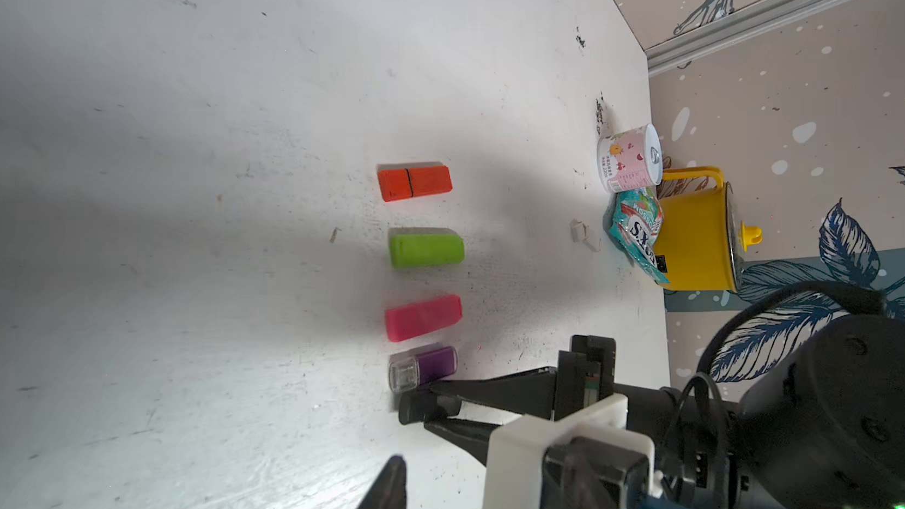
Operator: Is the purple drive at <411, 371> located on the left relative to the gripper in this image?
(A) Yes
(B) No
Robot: (A)
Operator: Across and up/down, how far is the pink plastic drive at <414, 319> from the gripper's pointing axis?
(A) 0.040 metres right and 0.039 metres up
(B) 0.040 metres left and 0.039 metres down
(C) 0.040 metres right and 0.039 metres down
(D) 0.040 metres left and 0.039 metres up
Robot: (B)
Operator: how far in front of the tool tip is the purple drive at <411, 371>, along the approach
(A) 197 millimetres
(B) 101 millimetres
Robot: (B)
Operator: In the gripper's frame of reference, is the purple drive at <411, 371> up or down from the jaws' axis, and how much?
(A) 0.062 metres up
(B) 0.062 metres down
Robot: (B)
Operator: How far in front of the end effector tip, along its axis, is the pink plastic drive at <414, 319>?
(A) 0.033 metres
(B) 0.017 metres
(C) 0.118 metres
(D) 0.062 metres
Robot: (C)
